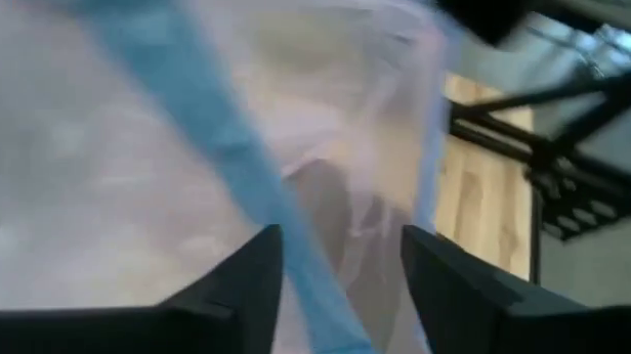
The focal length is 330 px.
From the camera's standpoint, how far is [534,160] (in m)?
0.66

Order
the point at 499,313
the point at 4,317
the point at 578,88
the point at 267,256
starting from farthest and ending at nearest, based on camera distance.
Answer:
the point at 578,88 → the point at 267,256 → the point at 499,313 → the point at 4,317

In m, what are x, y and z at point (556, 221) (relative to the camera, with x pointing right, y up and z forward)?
(0.535, -0.099, 0.727)

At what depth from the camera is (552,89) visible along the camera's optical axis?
21.42 inches

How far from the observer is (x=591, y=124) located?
54.9cm

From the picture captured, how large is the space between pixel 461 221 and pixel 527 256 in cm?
12.5

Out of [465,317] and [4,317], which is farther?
[465,317]

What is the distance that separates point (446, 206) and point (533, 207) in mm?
182

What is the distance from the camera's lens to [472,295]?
0.06m

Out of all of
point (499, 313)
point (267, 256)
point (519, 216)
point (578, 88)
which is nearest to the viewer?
point (499, 313)

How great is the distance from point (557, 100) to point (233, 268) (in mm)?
649

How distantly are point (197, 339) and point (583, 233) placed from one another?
36.76 inches

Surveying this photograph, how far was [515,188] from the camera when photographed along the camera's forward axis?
63.8 cm

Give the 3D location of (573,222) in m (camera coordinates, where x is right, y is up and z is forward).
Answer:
(0.567, -0.101, 0.720)

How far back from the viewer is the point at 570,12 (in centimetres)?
75.3

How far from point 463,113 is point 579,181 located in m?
0.28

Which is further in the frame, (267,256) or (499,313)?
(267,256)

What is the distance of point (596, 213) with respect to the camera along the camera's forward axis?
69.4cm

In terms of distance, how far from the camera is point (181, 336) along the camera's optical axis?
3.8cm

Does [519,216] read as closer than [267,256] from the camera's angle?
No

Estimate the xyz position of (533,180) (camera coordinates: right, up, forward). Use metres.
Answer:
(0.435, -0.007, 0.657)

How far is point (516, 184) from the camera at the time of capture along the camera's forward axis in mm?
644
